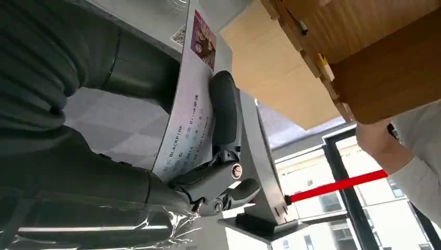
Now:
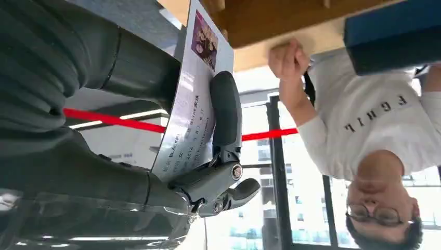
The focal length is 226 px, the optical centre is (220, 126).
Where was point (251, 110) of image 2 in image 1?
[308, 157]
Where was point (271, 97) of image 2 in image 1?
[326, 139]
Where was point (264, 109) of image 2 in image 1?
[322, 153]
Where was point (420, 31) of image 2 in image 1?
out of view
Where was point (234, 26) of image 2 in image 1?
[358, 95]
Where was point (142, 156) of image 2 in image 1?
[204, 225]
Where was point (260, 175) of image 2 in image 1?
[337, 230]
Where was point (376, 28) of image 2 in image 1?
out of view
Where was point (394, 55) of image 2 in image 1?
out of view
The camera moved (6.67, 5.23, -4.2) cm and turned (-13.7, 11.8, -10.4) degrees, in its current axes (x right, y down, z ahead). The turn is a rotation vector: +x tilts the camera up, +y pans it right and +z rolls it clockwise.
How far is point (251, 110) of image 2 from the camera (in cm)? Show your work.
In image 1: (308, 157)
Lens distortion: small
Without the rotation = (308, 157) rotated by (13.7, -11.8, 10.4) degrees = (255, 113)
Shift in x = 255 - 251 = 4 px, too small to triangulate
Depth: about 379.7 cm
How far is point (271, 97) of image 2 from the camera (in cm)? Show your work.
In image 1: (326, 139)
Lens distortion: small
Without the rotation = (326, 139) rotated by (13.7, -11.8, 10.4) degrees = (275, 99)
Shift in x = 275 - 271 = 4 px, too small to triangulate
Depth: about 362.5 cm
